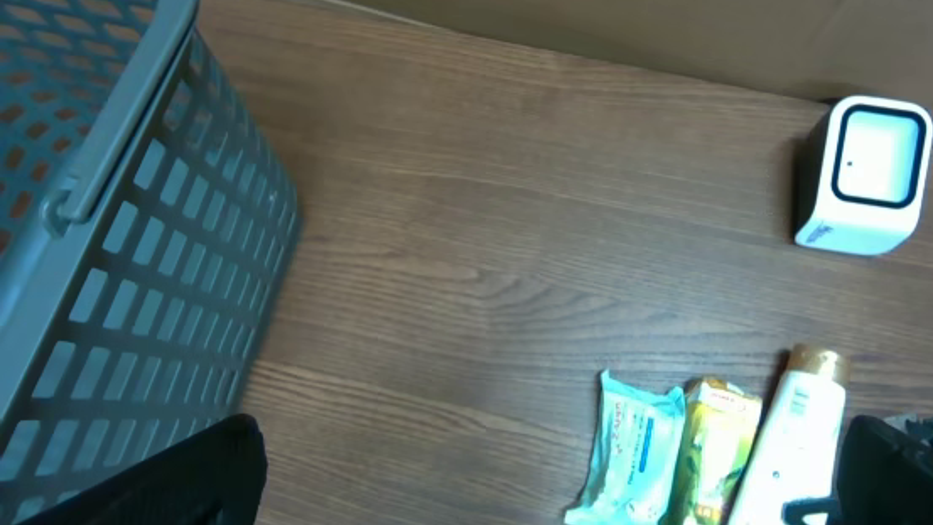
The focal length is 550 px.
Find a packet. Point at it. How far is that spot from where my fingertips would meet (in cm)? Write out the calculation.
Where the fingertips would meet: pixel (536, 447), depth ≈ 9.5 cm
Packet: pixel (620, 510), depth ≈ 43.0 cm
Forward = object depth − fingertip depth = 43.0 − 9.5 = 33.5 cm
Right of the fingertips ≈ 6.2 cm
Down from the fingertips ≈ 16.8 cm
Straight-line distance = √(forward² + right² + down²) = √(33.5² + 6.2² + 16.8²) = 38.0 cm
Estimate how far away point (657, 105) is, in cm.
57.0
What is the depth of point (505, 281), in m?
0.513
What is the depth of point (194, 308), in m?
0.353
